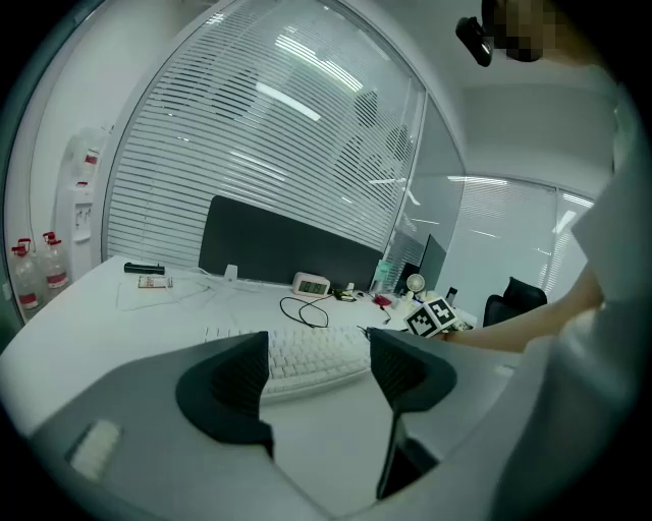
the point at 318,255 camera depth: 60 cm.
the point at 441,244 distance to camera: 141 cm.
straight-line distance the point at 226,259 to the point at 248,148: 37 cm.
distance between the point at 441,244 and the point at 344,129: 151 cm.
